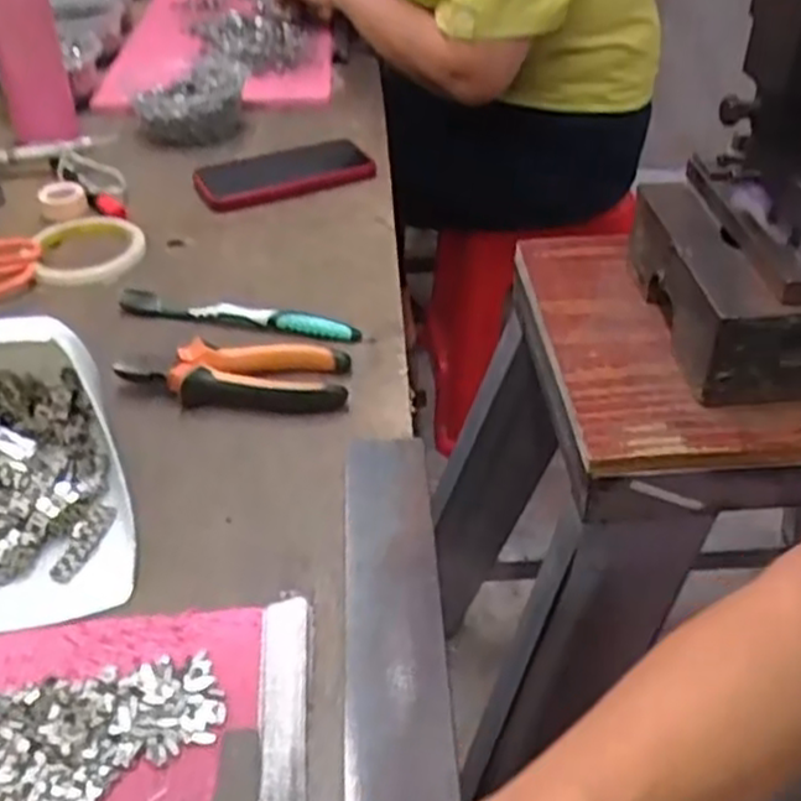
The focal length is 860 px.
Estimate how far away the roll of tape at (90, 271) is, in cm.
73.2
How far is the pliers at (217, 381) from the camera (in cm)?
59.0
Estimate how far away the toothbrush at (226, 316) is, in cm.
64.7
